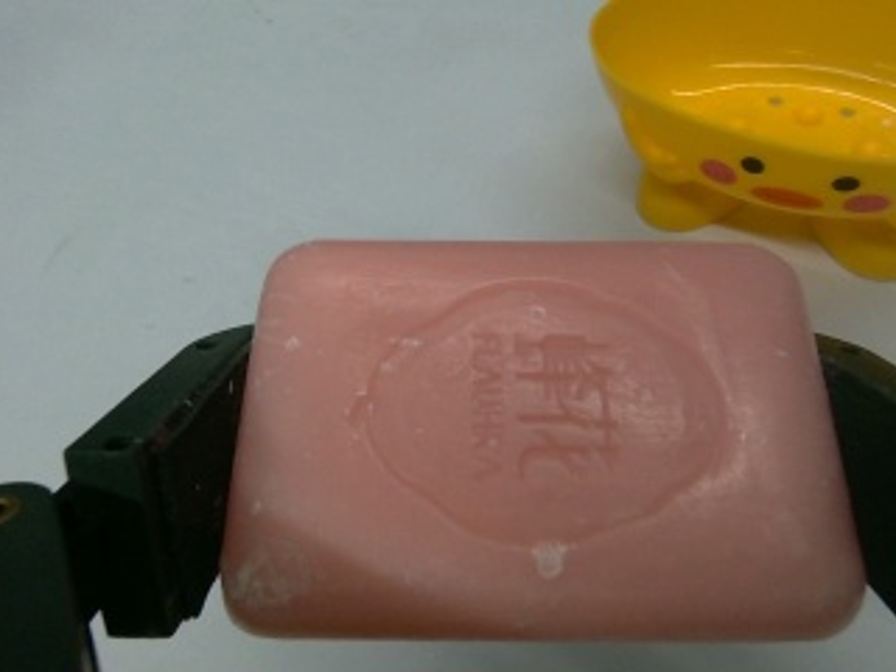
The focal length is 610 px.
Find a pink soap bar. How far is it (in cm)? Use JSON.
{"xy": [539, 469], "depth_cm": 7.2}
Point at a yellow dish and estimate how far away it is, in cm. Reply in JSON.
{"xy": [858, 116], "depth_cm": 17.2}
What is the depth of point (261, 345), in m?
0.080
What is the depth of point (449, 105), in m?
0.251
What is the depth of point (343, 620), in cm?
6.8
